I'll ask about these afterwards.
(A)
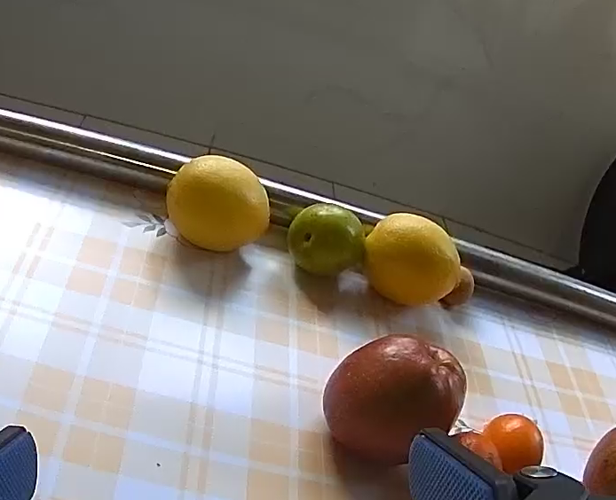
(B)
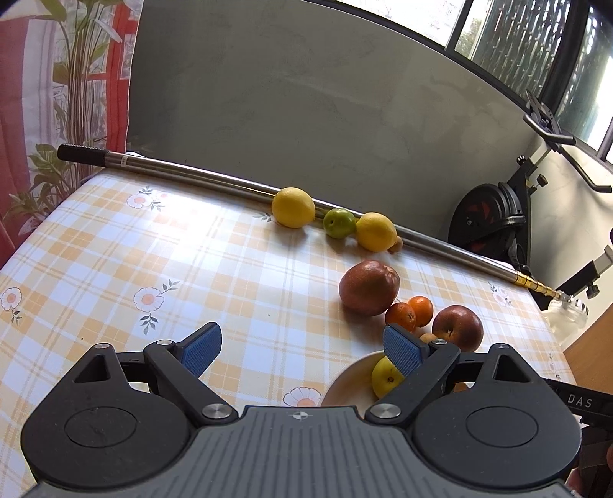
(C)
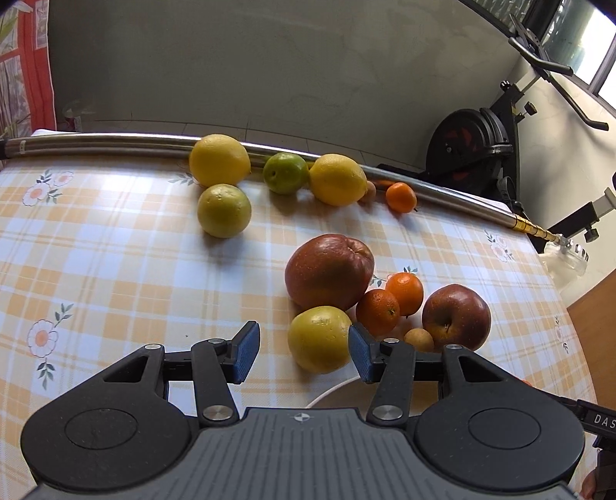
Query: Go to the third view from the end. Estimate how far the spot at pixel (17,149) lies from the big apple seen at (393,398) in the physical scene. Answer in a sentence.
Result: The real-world distance between the big apple seen at (393,398) and the spot at pixel (17,149) is approximately 11.3 inches.
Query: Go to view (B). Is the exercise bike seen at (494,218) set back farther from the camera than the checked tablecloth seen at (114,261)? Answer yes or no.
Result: Yes.
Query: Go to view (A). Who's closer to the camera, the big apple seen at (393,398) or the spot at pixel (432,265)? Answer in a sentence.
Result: Between the spot at pixel (432,265) and the big apple seen at (393,398), the nearer to the camera turns out to be the big apple seen at (393,398).
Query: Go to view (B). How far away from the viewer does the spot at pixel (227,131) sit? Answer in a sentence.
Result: From the lens, the spot at pixel (227,131) is about 51.8 inches away.
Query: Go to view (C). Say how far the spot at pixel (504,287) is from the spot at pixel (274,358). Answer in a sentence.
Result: The distance separating the spot at pixel (504,287) and the spot at pixel (274,358) is roughly 13.1 inches.
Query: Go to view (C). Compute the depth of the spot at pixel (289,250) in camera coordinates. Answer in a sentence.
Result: By my estimate, the spot at pixel (289,250) is 10.5 inches from the camera.
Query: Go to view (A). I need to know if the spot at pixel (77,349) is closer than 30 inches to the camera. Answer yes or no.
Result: Yes.
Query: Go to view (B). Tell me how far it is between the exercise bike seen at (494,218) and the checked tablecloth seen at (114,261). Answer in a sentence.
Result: The exercise bike seen at (494,218) and the checked tablecloth seen at (114,261) sit about 54.5 inches from each other.
